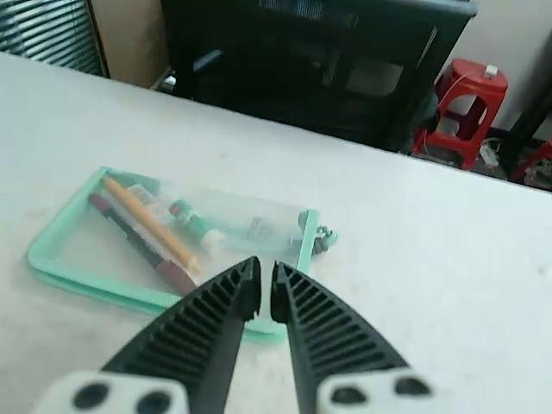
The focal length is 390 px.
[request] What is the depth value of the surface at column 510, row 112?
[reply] 2.032 metres
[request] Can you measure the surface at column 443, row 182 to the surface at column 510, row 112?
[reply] 1.870 metres
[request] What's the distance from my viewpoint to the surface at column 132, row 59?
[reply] 1.259 metres
